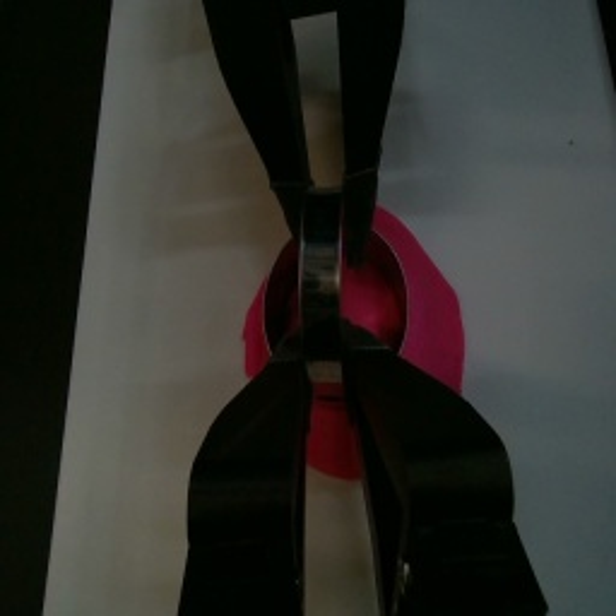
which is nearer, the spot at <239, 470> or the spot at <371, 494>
the spot at <239, 470>
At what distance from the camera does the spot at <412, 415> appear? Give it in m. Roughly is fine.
0.08 m
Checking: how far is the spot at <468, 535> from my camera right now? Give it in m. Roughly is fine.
0.07 m
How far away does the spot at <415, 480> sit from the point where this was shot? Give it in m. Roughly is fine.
0.07 m
